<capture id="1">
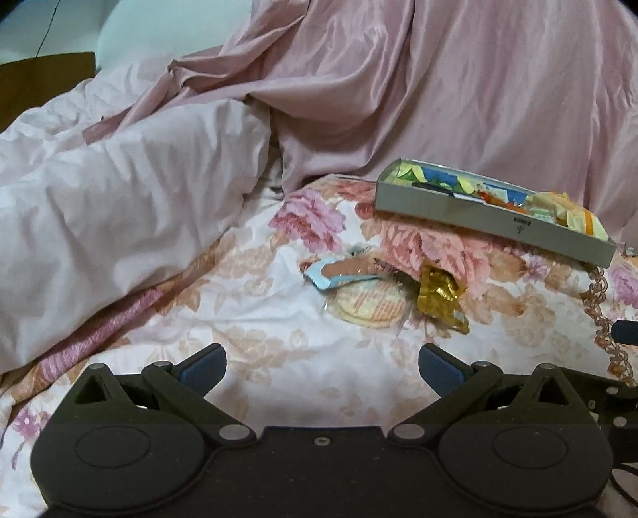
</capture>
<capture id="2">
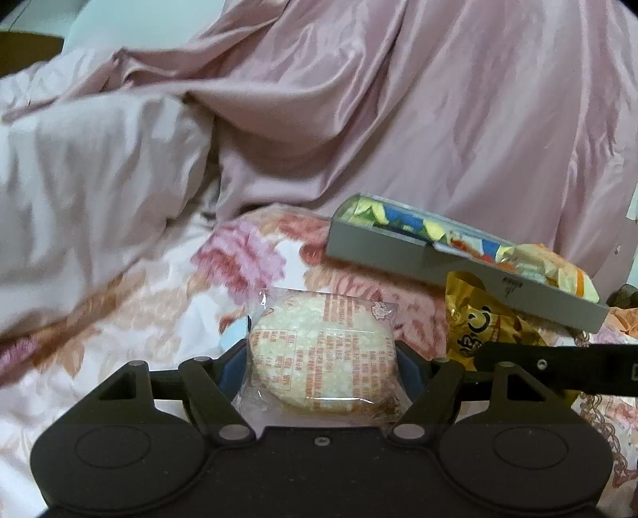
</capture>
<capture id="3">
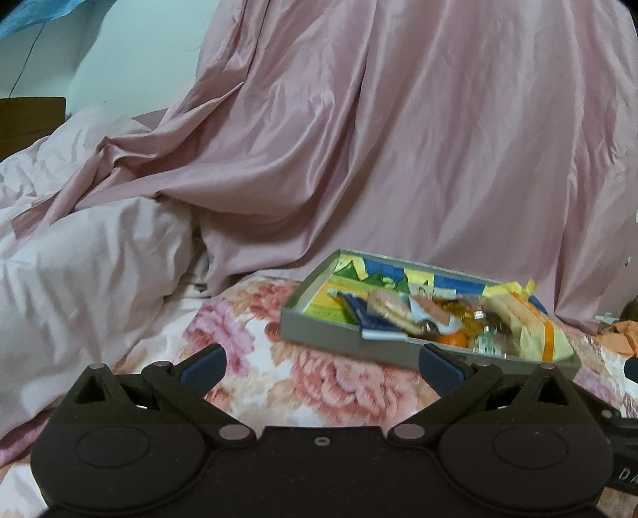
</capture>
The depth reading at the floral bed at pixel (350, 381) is 12.1 in.
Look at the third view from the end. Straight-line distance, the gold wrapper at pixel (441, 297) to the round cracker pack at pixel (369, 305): 3.0 in.
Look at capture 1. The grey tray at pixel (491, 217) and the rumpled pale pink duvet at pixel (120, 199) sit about 14.7 in from each other.
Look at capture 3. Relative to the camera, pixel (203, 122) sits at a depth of 18.0 in.
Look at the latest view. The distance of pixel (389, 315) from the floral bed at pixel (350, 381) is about 3.4 in.
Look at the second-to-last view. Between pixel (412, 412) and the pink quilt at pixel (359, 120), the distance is 18.4 in.
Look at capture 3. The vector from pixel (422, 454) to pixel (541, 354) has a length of 11.6 in.
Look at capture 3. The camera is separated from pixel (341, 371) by 12.3 in.
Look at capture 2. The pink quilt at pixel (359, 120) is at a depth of 17.2 in.
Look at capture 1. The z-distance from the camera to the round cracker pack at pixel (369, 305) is 10.6 in.
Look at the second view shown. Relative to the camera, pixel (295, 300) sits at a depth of 6.0 in.
